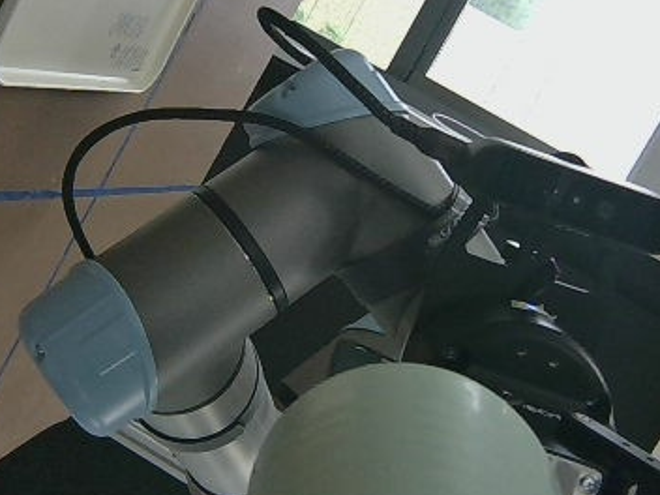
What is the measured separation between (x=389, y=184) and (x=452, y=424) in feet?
0.945

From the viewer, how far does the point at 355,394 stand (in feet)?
0.593

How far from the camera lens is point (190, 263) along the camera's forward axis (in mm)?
436

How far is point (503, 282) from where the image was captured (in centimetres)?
41.7

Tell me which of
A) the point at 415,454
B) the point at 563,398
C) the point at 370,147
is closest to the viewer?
the point at 415,454

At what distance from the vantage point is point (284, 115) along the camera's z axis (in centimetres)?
46.5

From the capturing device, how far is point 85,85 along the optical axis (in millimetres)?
739

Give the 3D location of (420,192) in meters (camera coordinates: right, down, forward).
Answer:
(0.047, -0.029, 0.450)

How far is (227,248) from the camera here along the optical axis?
1.448 feet

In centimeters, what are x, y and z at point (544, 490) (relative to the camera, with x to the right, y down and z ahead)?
(4.3, 4.8, 17.7)

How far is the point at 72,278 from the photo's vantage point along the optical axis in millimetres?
446

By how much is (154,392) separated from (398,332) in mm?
128

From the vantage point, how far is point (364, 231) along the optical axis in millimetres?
461

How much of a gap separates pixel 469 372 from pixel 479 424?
216 mm

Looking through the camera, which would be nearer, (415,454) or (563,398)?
(415,454)

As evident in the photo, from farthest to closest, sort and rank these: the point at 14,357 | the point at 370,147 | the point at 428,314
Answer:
the point at 14,357
the point at 370,147
the point at 428,314

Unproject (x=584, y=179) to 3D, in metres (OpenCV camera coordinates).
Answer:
(0.106, -0.029, 0.363)

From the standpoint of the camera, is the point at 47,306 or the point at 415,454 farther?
the point at 47,306

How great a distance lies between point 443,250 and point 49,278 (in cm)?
63.6

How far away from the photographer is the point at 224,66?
3.643 ft

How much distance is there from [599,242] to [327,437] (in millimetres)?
239

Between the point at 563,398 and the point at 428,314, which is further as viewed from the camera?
the point at 428,314

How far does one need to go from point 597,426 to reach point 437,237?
0.415ft
